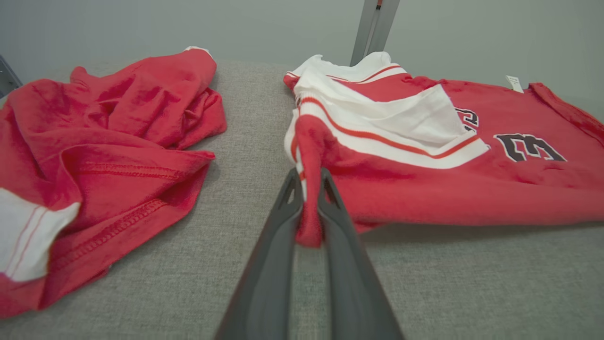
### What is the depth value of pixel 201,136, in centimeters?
18.4 cm

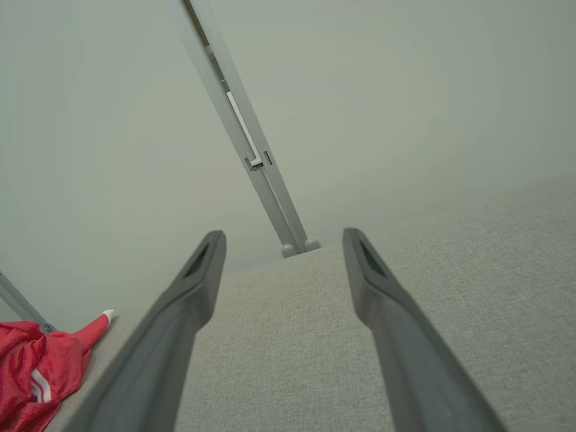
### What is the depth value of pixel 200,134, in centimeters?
71.7 cm

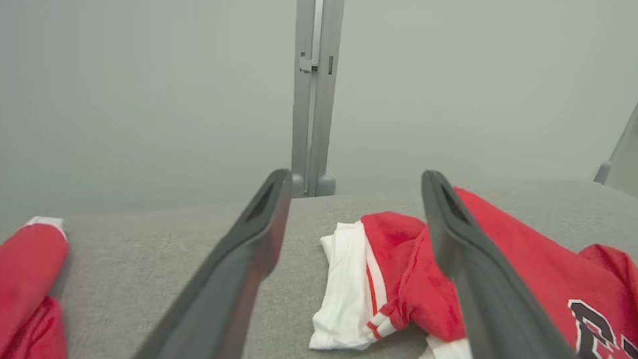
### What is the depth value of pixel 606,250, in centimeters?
30.0 cm

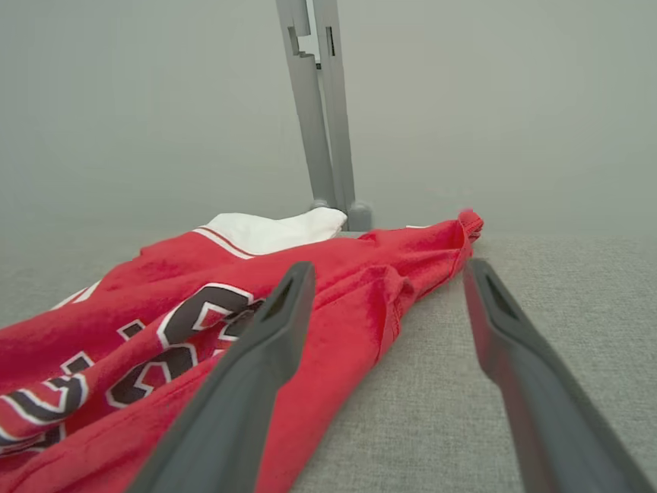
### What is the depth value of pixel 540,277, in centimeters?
26.7 cm

